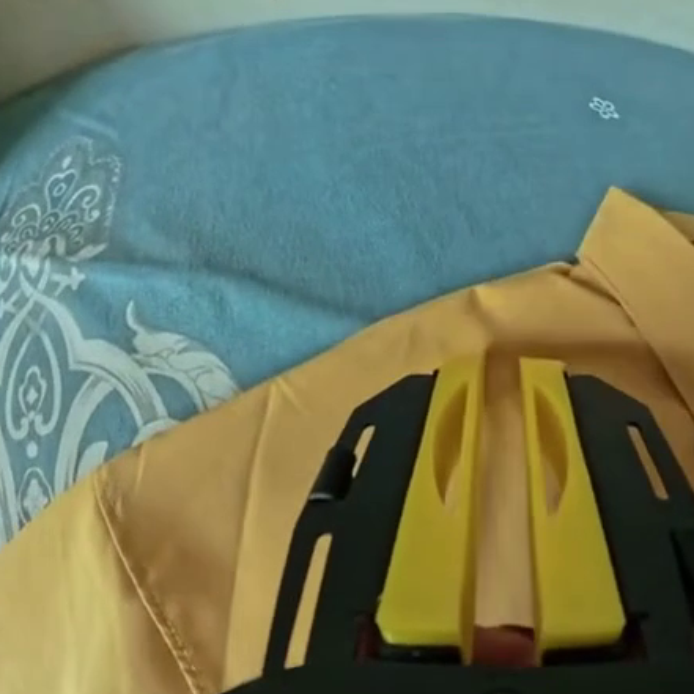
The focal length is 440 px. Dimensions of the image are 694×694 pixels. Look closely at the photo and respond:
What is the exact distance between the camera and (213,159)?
27.2 cm

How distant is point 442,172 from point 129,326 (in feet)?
0.636

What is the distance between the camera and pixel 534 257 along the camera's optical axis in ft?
0.726

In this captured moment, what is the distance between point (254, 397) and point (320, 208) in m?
0.114

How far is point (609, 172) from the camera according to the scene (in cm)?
24.6

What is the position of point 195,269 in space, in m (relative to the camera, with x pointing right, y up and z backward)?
(-0.082, 0.041, -0.237)

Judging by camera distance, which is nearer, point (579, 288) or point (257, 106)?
point (579, 288)

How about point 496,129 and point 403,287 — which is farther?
point 496,129

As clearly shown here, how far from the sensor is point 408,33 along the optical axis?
1.055 ft

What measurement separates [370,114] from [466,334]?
17.3cm

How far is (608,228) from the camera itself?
196mm

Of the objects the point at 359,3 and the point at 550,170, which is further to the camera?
the point at 359,3

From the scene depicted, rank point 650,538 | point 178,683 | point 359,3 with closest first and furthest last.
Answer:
point 650,538 → point 178,683 → point 359,3

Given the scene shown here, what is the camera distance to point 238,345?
0.707 feet

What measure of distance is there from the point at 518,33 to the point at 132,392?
1.310ft

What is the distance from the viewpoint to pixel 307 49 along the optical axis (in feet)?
1.042

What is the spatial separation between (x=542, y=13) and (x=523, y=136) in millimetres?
217

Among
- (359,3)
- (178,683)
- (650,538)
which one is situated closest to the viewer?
(650,538)

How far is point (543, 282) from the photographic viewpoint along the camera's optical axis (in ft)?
0.668

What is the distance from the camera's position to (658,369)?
0.585ft

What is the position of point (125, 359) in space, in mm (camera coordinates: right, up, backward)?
(-116, -5, -222)

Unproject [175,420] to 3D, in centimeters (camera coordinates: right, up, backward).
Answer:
(-8.2, -3.2, -20.5)

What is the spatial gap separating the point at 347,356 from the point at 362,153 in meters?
0.139
